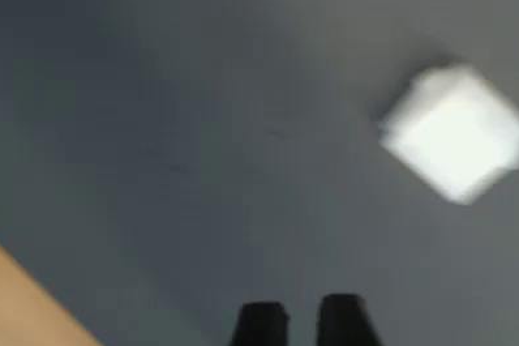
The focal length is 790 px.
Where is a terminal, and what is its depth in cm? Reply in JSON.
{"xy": [459, 133], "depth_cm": 18.1}
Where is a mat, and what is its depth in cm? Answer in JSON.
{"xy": [172, 26], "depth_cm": 17.3}
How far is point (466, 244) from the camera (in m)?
0.200
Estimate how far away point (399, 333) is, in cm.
21.1
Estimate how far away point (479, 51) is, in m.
0.179
